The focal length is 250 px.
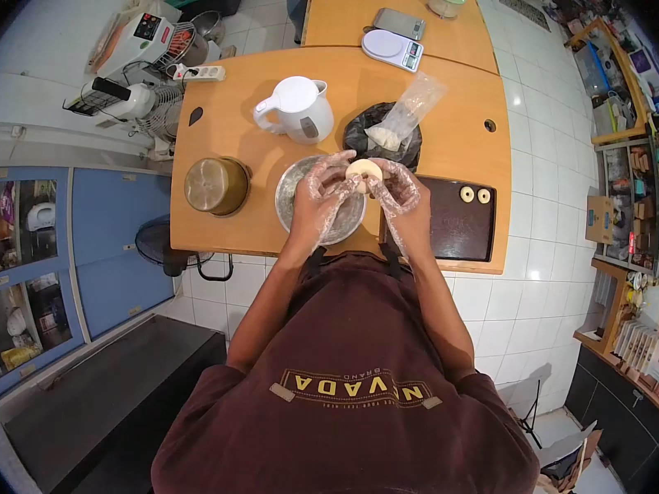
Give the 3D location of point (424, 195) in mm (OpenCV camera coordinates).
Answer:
(130, -71, 324)

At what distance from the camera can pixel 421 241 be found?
332 mm

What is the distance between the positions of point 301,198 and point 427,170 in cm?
50.3

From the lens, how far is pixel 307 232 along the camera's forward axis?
1.107 feet

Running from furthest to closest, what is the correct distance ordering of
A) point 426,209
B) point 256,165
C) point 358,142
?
point 256,165 > point 358,142 > point 426,209

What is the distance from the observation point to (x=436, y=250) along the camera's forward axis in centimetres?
73.1

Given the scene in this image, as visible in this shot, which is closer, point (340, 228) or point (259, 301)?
point (259, 301)

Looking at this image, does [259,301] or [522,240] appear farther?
[522,240]

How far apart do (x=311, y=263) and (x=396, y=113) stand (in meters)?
0.430

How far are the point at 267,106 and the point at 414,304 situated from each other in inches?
20.81

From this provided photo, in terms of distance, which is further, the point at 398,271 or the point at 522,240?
the point at 522,240

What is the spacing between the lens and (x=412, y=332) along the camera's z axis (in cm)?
36.6

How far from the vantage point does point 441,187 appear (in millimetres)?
697

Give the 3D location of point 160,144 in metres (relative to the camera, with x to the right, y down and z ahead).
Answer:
(-1.094, -0.682, 1.281)

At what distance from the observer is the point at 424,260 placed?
336 millimetres

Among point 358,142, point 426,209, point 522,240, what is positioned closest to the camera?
point 426,209

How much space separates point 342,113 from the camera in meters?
0.705

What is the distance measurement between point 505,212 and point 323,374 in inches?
30.01

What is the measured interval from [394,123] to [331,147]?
0.212 metres

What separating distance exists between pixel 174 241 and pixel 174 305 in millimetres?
995

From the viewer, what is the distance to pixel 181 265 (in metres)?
1.260

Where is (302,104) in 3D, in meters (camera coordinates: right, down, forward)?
(-0.058, -0.320, 0.502)

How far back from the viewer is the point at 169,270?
127.0 cm
